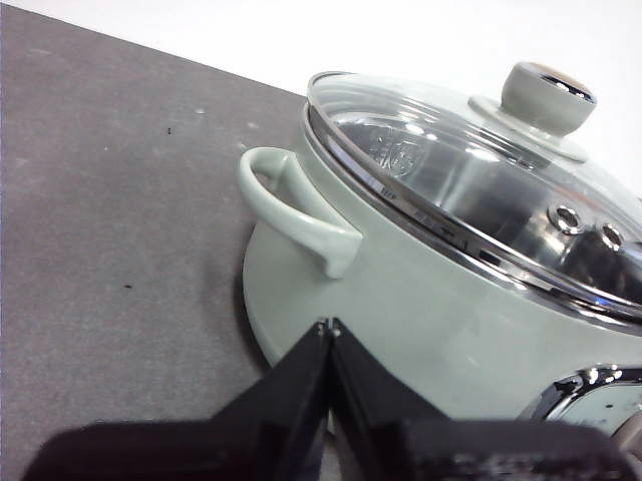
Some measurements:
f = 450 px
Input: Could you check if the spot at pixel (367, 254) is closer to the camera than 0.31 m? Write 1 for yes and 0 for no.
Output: 1
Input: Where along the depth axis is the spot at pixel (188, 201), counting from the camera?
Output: about 0.378 m
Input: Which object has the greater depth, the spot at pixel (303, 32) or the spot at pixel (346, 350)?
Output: the spot at pixel (303, 32)
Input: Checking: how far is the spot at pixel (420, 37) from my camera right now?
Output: about 0.750 m
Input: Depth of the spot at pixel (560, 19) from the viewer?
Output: about 0.766 m
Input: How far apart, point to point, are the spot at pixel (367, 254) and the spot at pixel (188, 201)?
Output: about 0.238 m
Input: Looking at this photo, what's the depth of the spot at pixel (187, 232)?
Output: about 0.343 m
